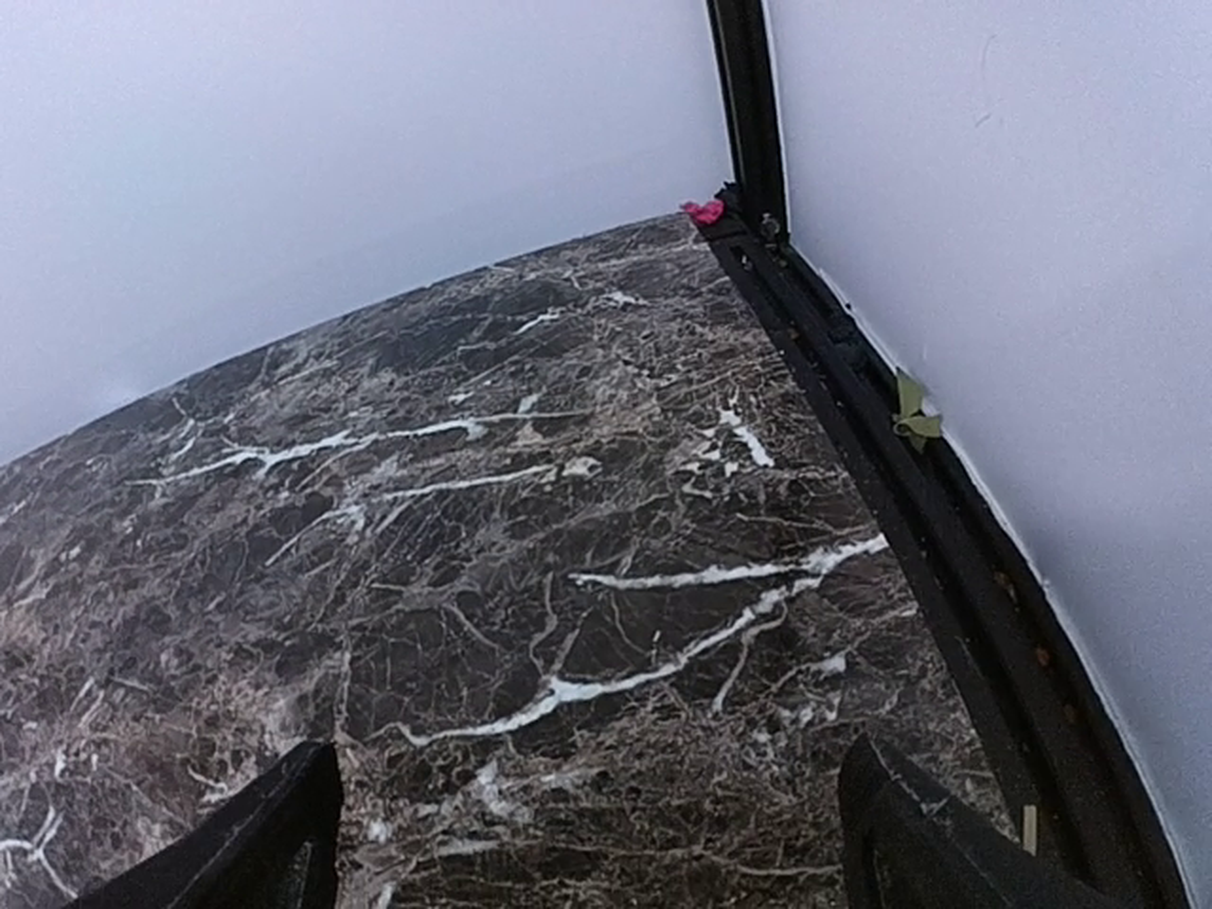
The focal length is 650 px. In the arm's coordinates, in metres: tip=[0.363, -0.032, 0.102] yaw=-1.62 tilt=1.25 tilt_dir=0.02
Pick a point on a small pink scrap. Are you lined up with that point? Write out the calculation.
Small pink scrap: at (709, 213)
Where the gripper would land, going straight down: (665, 872)
Gap right in the picture ≈ 0.066 m
Gap up in the picture ≈ 0.399 m
Picture right, in the arm's axes = (cos(yaw), sin(yaw)) = (cos(-1.62), sin(-1.62)) = (-0.049, -0.999)
Picture up, in the arm's axes = (-sin(yaw), cos(yaw)) = (0.999, -0.049)
Move = gap right · picture right + gap up · picture up = 0.066 · (-0.049, -0.999) + 0.399 · (0.999, -0.049) = (0.395, -0.085) m
Goal = tip + move = (0.363, -0.032) + (0.395, -0.085) = (0.758, -0.117) m
Distance to move = √(0.395² + (-0.085)²) = 0.404 m
Lined up (within 0.02 m)? 0.404 ≥ 0.02, so no
